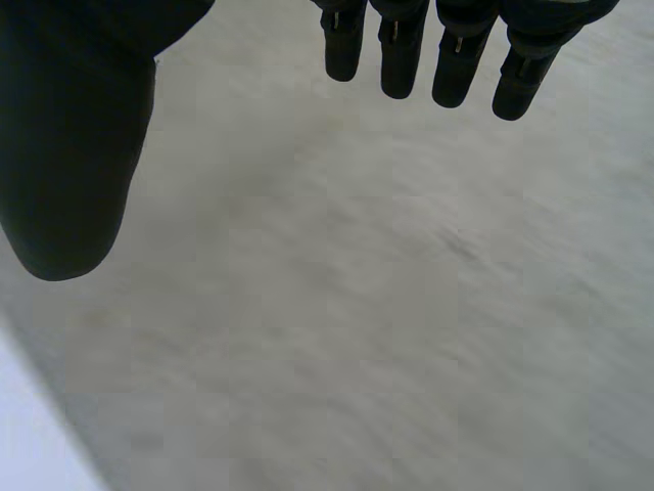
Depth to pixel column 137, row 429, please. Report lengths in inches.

20.7 in

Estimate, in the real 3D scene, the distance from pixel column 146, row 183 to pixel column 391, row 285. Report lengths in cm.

40.6 cm

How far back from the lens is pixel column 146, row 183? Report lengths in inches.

24.6 in

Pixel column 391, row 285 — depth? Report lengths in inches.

22.4 in

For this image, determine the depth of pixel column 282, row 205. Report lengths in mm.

609 mm

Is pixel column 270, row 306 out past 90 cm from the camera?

no

